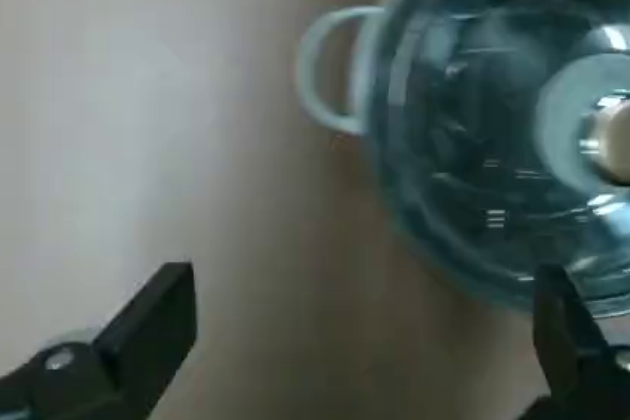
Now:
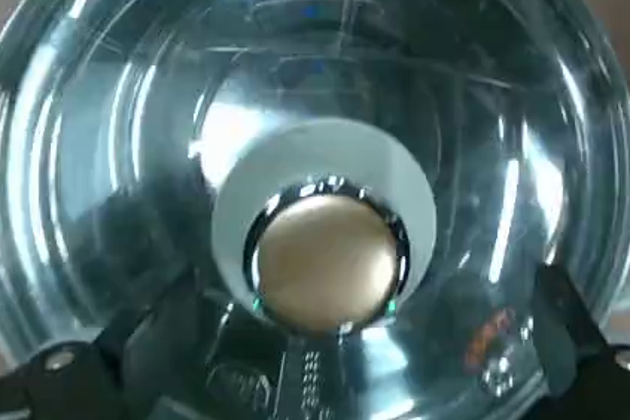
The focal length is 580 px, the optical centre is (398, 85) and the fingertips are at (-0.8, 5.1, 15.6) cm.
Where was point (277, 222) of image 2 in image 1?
[611, 118]
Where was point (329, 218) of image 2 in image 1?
out of view
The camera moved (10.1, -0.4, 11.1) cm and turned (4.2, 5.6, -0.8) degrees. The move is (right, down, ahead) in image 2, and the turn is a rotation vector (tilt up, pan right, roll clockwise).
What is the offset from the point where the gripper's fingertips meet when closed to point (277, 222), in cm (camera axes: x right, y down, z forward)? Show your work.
In image 1: (611, 118)
Lens distortion: small
Without the rotation = (611, 118) rotated by (-4.2, -5.6, 0.8) degrees = (549, 162)
Shift in x = 549 - 277 = 272 px
Pixels from centre = 549 - 398 = 151 px
Depth = (focal length × move right - pixels from centre × move ahead) / shift = (580 × 10.1 - 151 × 11.1) / 272 = (5858 - 1676.1) / 272 = 4181.9 / 272 = 15.4 cm
Right of the camera = (x - centre x) × depth / focal length = (277 - 398) × 15.4 / 580 = -3.2 cm
Down from the camera = (y - centre y) × depth / focal length = (222 - 85) × 15.4 / 580 = 3.6 cm
From the fingertips = (right, down, depth) - fingertips = (-3.2, 3.6, 15.4) - (-0.8, 5.1, 15.6) = (-2.4, -1.5, -0.2) cm
Is that point where the fingertips would close? maybe
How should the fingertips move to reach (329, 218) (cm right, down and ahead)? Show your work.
In image 1: out of view, so can't triangulate
Depth by eye ≈ 15.6 cm
Right of the camera = (x - centre x) × depth / focal length = (329 - 398) × 15.6 / 580 = -1.9 cm
Down from the camera = (y - centre y) × depth / focal length = (218 - 85) × 15.6 / 580 = 3.6 cm
From the fingertips = (right, down, depth) - fingertips = (-1.9, 3.6, 15.6) - (-0.8, 5.1, 15.6) = (-1.1, -1.5, 0.0) cm
Is that point where the fingertips would close? maybe
